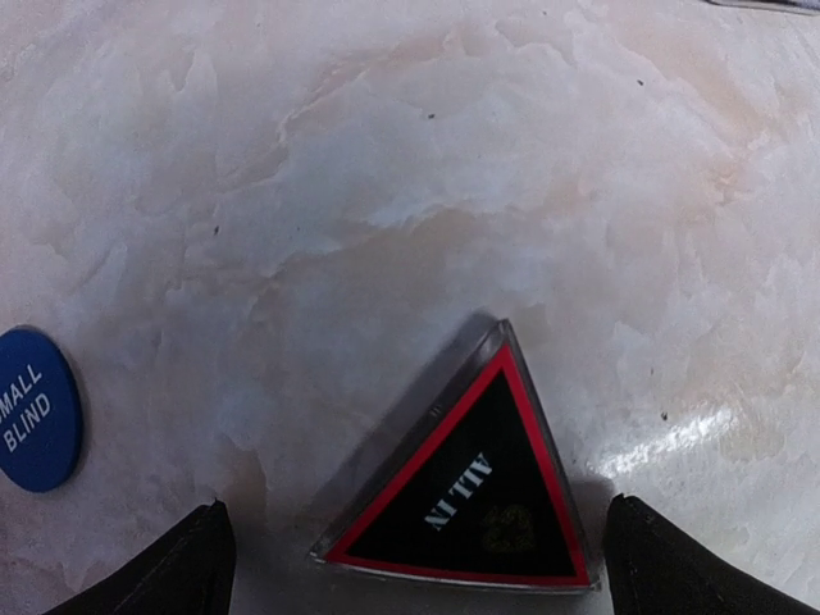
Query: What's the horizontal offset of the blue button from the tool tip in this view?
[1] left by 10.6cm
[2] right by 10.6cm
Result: [1]
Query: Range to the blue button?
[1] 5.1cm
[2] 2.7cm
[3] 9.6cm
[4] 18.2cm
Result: [3]
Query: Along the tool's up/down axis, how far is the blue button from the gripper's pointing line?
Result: up by 1.8cm
